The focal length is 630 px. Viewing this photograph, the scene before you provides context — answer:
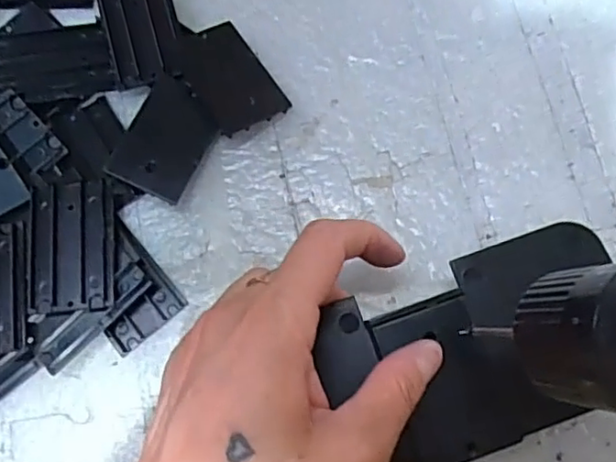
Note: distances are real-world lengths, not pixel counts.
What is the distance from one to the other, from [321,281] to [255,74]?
131 mm

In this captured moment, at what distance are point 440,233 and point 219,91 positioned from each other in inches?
4.74

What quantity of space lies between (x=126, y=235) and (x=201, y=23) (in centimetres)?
11.2

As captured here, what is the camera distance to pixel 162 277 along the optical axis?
0.275 m

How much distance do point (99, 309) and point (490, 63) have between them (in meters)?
0.211

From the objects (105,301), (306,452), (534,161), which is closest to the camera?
(306,452)

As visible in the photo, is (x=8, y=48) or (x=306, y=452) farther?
(x=8, y=48)

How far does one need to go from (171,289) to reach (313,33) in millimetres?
141

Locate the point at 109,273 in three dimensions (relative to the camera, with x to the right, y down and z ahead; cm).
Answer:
(-8.3, 1.8, 26.2)

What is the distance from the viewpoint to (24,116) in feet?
0.908

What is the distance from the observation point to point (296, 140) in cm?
29.3

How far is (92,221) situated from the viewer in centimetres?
26.6

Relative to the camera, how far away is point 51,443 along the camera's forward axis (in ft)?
0.857

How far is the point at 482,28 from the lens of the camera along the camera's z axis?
304 millimetres

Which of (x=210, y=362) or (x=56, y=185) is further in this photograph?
(x=56, y=185)

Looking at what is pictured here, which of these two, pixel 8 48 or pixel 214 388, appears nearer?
pixel 214 388

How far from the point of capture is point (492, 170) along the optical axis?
0.940ft

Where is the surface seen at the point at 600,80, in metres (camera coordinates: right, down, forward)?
(0.137, -0.070, 0.293)

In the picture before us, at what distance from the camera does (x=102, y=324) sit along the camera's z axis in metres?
0.263

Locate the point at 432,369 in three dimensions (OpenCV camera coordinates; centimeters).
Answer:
(4.4, 4.9, 22.2)

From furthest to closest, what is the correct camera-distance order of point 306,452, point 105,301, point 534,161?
point 534,161 > point 105,301 > point 306,452

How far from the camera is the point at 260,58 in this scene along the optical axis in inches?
11.95

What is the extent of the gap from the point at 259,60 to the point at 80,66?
85mm
